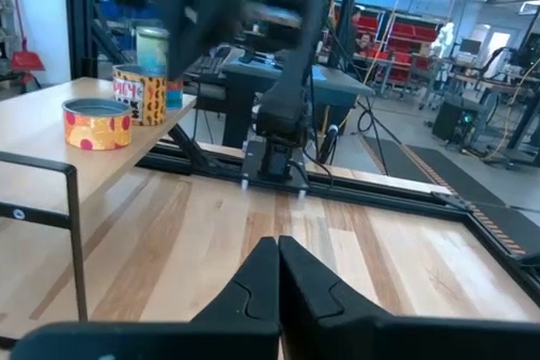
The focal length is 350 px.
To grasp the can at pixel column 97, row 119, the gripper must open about 58 mm.
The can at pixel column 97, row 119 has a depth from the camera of 311 mm.
